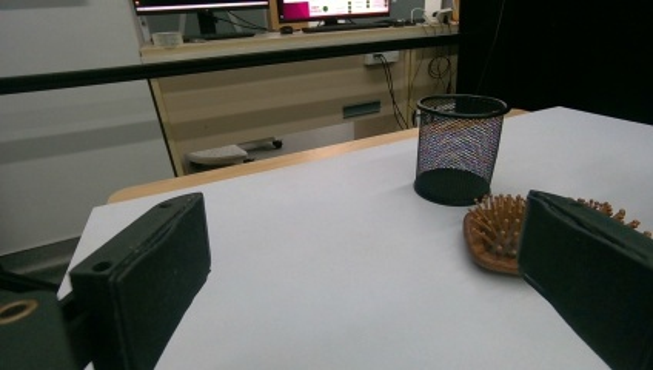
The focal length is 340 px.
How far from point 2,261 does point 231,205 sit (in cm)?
145.9

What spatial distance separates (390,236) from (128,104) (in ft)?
4.16

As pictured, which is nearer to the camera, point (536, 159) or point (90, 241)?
point (90, 241)

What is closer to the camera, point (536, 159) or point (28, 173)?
point (536, 159)

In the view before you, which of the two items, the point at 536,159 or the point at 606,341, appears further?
the point at 536,159

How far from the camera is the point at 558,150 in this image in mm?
468

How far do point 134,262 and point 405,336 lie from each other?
0.19 metres

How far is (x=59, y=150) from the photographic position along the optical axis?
47.28 inches

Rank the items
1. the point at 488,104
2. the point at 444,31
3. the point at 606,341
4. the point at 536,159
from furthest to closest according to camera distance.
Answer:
the point at 444,31
the point at 536,159
the point at 488,104
the point at 606,341

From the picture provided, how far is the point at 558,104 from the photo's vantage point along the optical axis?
4.641 feet

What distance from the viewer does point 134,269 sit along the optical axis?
0.201ft

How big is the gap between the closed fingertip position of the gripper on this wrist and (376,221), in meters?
0.23

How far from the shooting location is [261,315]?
0.24m

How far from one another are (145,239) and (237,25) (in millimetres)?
1958

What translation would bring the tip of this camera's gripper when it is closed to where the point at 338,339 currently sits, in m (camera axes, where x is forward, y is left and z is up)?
(0.101, 0.003, -0.092)

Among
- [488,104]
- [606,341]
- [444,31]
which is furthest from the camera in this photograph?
[444,31]

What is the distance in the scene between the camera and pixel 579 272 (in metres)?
0.07

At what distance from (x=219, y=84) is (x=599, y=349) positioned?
145.5 centimetres

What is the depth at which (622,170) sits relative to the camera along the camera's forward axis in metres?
0.40

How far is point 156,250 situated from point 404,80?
5.743 feet

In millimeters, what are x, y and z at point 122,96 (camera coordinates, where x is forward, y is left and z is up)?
(1216, 750, 325)

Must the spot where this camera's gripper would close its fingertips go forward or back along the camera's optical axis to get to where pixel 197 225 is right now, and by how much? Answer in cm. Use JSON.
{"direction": "back", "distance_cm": 2.7}

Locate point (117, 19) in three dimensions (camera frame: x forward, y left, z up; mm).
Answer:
(1134, 717, 568)

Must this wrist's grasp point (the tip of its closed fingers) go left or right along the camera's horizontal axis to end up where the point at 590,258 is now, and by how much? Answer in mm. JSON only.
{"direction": "right", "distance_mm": 45}

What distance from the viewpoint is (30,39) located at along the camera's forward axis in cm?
106.6

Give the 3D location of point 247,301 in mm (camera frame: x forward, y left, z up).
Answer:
(249, 60, -87)

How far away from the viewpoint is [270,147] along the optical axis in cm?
228.2
